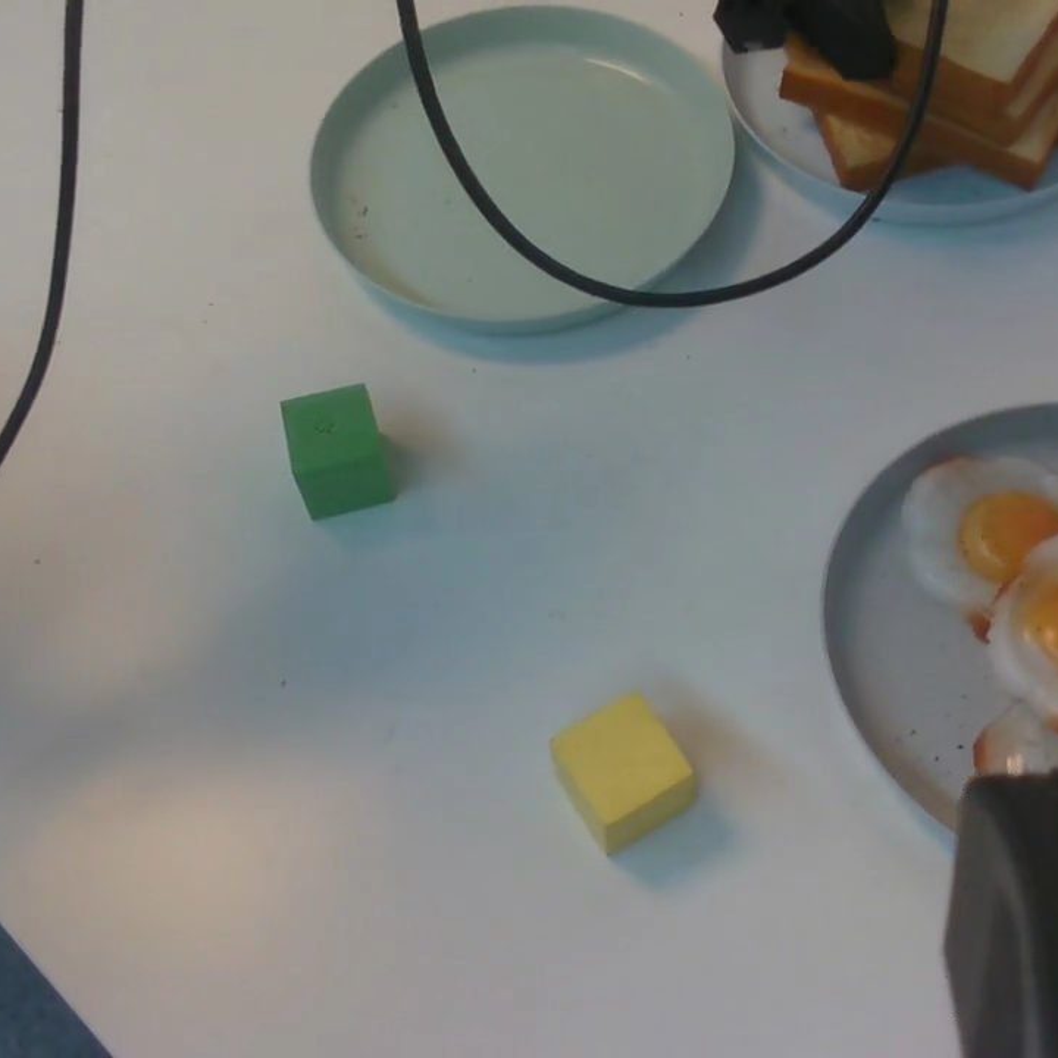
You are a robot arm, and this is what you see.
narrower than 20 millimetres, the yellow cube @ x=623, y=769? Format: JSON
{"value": false}

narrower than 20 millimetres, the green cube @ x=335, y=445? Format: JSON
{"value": false}

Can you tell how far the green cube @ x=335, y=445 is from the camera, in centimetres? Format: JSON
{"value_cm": 49.6}

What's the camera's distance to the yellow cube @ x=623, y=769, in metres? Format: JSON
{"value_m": 0.430}

